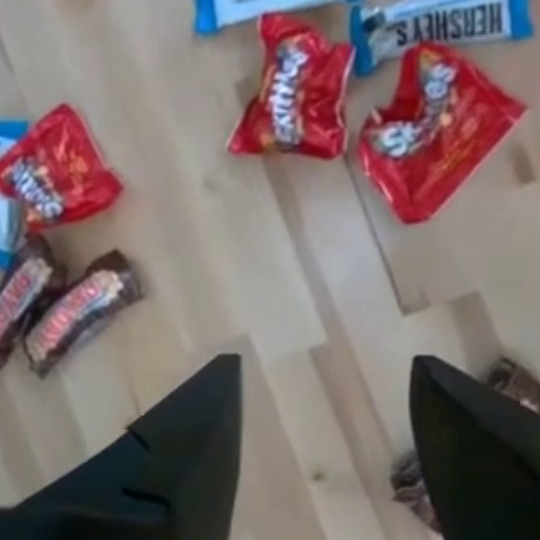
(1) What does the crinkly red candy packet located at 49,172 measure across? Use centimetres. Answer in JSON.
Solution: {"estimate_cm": 5.5}
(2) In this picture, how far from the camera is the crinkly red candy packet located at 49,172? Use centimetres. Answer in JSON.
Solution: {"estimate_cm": 34.7}
